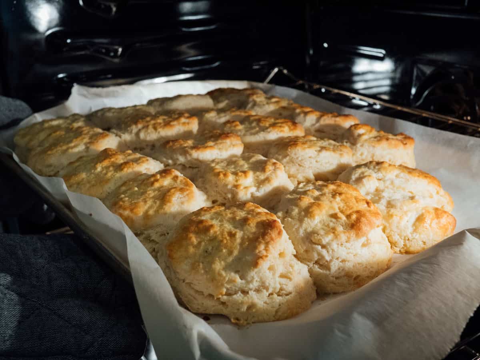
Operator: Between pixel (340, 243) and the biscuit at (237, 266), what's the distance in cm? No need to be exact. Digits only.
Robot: 5
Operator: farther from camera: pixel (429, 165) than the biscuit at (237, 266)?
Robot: Yes.
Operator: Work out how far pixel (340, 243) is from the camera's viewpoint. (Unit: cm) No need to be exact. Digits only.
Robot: 37
